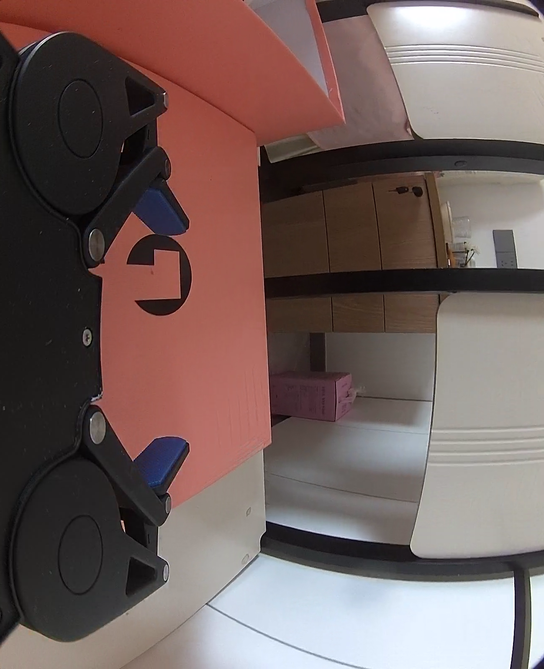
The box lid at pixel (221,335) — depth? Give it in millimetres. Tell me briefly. About 219 mm from the camera.
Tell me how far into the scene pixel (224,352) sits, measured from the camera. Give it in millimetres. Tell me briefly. Its depth is about 222 mm.
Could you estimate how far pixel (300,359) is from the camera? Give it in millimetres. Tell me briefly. Depth: 1228 mm.
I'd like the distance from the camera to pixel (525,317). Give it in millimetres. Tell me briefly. 204 mm or so.
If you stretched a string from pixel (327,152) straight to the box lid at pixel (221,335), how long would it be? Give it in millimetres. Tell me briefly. Somewhere around 221 mm.
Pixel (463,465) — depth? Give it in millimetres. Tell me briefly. I'd estimate 236 mm.
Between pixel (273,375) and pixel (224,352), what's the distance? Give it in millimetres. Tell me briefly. Looks like 825 mm.
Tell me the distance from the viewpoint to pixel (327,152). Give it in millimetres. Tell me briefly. Depth: 277 mm.
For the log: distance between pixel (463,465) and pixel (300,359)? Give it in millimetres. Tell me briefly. About 993 mm.
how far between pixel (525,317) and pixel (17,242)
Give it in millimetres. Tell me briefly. Estimated: 322 mm.
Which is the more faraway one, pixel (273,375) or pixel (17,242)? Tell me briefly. Pixel (273,375), I'd say.
